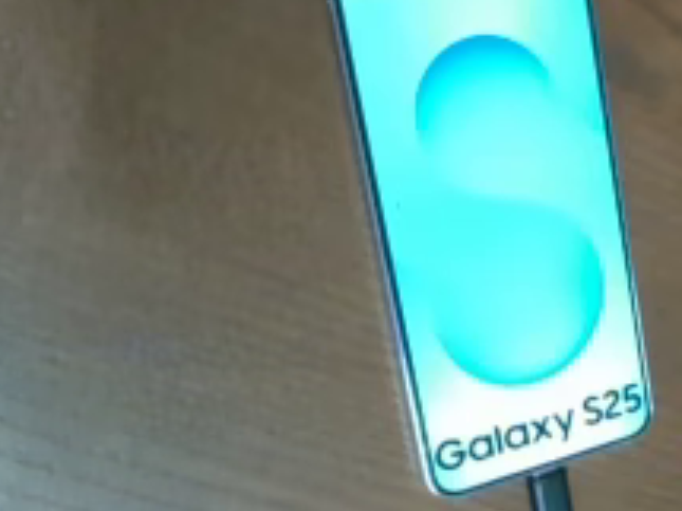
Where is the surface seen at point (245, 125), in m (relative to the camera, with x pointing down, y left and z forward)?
(-0.031, 0.022, 0.261)

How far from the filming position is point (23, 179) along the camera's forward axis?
25.1 cm

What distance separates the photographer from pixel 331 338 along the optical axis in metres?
0.272

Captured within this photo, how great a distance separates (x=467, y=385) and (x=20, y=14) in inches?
5.45

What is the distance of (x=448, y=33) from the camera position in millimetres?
263

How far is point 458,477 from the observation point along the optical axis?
0.907 feet

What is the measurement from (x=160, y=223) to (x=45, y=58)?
0.044 metres

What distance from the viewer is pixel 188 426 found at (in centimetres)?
26.5

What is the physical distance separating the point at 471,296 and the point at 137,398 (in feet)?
0.284

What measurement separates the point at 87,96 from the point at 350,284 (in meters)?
0.076

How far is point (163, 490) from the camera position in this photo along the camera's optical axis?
0.870ft

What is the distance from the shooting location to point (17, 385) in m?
0.254

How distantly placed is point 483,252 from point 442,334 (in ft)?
0.080

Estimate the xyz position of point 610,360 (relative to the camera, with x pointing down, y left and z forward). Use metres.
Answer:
(0.030, -0.076, 0.283)

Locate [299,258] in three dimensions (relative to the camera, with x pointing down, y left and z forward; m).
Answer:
(0.001, 0.009, 0.268)

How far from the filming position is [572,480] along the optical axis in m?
0.294

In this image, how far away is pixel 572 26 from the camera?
0.889ft

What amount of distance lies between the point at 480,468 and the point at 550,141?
0.297 ft
